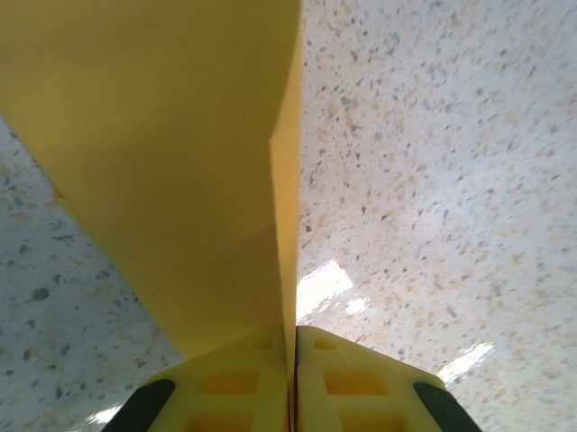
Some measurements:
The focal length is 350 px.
point column 270, row 157 z-depth	4.2 inches.
lens-to-point column 555, row 192 distance	6.3 inches.
point column 270, row 182 camera distance	4.2 inches.
point column 444, row 141 depth (from camera)	5.3 inches.
point column 261, row 150 vs point column 405, row 122 farther	Point column 405, row 122.
depth of point column 154, row 142	3.7 inches.
3D distance between point column 270, row 182 and point column 154, row 142	1.4 inches.
point column 405, row 122 to point column 270, row 157 straight line	2.1 inches.
